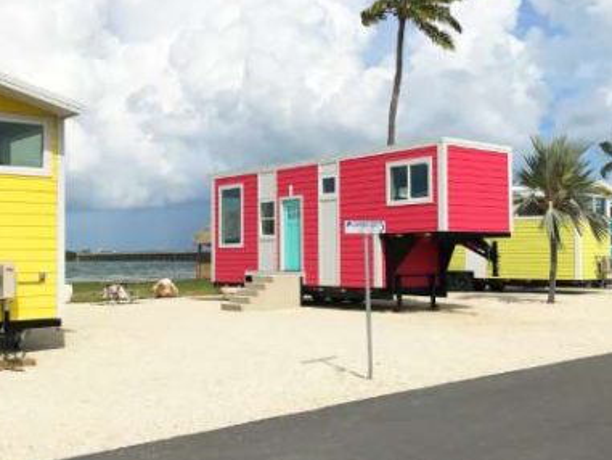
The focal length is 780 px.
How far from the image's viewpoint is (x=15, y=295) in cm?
1121

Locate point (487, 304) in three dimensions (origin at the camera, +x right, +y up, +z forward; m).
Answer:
(5.20, -2.14, 22.37)

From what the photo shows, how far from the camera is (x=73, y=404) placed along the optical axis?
8086mm

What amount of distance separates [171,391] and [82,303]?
15373mm

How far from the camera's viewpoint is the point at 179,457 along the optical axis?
6.02m

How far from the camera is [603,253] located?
2905 centimetres

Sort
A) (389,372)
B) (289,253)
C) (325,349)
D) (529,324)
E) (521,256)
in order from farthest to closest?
1. (521,256)
2. (289,253)
3. (529,324)
4. (325,349)
5. (389,372)

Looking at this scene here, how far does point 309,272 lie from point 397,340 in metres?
7.84

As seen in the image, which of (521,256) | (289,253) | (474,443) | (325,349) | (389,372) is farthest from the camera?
(521,256)

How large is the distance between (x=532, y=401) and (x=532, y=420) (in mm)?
941

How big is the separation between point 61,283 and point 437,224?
28.3 ft

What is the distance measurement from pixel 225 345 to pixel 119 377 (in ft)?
10.8

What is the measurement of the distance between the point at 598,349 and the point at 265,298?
975 centimetres

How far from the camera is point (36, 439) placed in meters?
6.61

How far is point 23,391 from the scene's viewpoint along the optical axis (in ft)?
28.8

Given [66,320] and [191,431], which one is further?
[66,320]

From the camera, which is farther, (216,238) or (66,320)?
(216,238)

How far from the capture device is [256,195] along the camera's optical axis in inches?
899

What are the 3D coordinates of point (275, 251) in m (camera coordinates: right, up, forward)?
(-0.85, -0.61, 21.87)

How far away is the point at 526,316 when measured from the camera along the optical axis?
61.3 ft

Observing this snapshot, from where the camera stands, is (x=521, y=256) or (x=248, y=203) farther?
(x=521, y=256)

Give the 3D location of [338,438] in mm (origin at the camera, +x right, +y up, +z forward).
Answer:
(271, -1744, 6567)

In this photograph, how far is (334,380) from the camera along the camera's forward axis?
9.47m
